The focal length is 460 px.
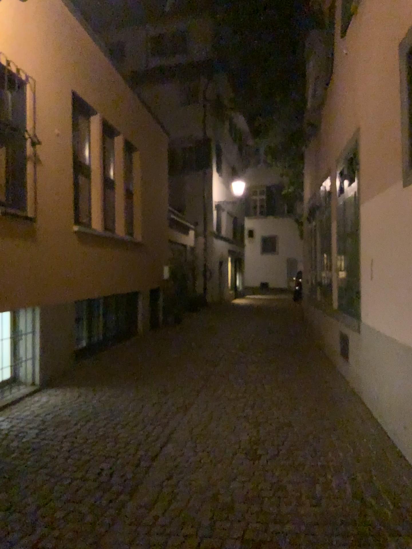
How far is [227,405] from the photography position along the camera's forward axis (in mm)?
4941

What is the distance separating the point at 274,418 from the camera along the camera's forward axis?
4.49m

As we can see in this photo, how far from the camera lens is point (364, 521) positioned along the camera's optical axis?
270 cm

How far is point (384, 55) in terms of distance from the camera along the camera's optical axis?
155 inches

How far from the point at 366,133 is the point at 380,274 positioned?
134 centimetres

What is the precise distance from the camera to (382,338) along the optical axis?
4320 mm

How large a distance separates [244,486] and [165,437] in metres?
1.12

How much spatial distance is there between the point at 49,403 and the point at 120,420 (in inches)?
36.0

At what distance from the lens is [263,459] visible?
360cm

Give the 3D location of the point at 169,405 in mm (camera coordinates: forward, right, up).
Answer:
(4980, -384, -1477)

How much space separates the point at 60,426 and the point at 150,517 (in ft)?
5.75

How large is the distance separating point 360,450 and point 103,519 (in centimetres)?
206

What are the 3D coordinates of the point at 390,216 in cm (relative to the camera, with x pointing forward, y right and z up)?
(412, 166, 46)

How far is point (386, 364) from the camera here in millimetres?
4203

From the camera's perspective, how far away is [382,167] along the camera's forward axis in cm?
419

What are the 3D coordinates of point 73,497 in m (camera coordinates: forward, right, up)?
(3.08, -0.88, -1.53)

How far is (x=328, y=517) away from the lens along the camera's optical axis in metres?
2.77
